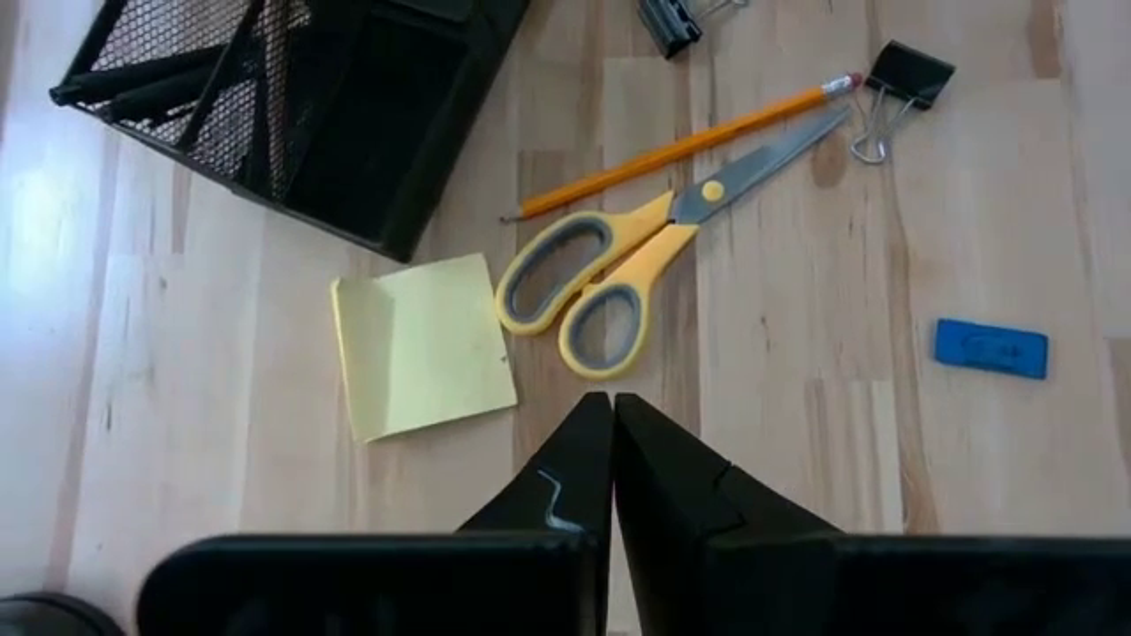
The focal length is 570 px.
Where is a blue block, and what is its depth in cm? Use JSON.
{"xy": [983, 347], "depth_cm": 25.2}
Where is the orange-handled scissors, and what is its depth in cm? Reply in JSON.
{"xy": [661, 227], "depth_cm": 27.5}
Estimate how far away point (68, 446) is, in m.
0.29
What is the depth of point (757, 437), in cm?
26.1
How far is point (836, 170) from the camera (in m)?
0.27
